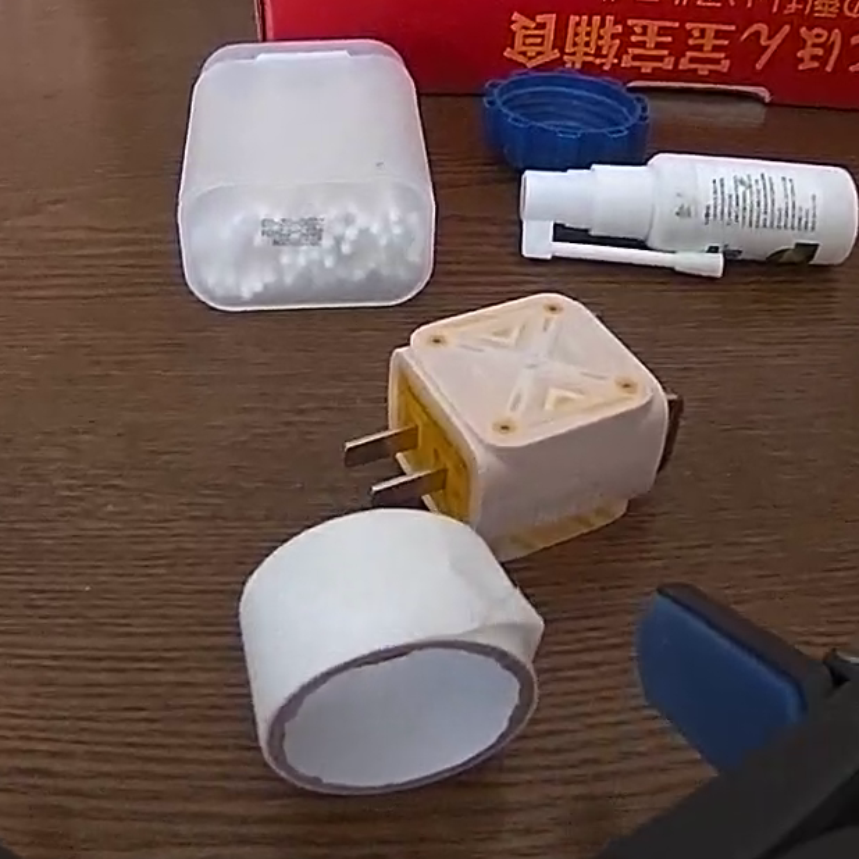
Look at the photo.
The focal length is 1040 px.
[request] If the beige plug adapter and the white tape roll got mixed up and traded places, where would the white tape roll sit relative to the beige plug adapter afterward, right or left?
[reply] right
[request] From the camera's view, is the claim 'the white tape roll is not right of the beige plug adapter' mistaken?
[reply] no
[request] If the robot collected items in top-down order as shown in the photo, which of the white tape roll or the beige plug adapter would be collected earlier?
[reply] the beige plug adapter
